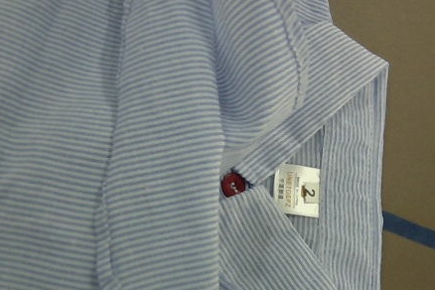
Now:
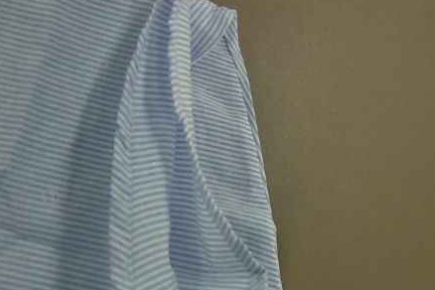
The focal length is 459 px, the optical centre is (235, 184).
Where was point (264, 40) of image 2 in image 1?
out of view
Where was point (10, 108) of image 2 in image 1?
out of view
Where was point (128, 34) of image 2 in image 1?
out of view
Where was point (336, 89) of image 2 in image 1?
out of view
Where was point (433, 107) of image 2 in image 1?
out of view
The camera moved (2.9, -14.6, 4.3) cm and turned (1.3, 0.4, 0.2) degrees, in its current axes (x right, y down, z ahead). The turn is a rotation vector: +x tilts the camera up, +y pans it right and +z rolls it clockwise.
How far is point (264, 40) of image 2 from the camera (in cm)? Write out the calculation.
Match in image 1: out of view, so can't triangulate
Depth ~ 24.9 cm
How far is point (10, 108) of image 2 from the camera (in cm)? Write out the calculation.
Match in image 1: out of view, so can't triangulate
Depth ~ 19.8 cm
